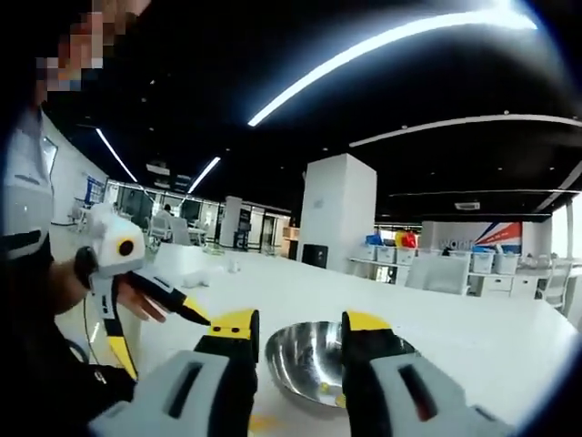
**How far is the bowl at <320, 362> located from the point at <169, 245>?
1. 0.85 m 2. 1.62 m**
2. 1.62 m

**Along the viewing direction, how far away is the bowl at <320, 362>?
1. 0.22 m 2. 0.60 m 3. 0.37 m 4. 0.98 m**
1. 0.22 m

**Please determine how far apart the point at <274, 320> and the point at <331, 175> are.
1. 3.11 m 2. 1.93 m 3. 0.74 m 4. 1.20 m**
1. 3.11 m

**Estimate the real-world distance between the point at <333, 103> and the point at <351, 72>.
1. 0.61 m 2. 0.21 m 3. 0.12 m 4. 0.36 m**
1. 0.61 m

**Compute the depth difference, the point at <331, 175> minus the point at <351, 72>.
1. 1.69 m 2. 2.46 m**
1. 1.69 m

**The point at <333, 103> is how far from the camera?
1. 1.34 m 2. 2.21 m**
2. 2.21 m

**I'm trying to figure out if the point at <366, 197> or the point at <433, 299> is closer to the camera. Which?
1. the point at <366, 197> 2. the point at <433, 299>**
2. the point at <433, 299>

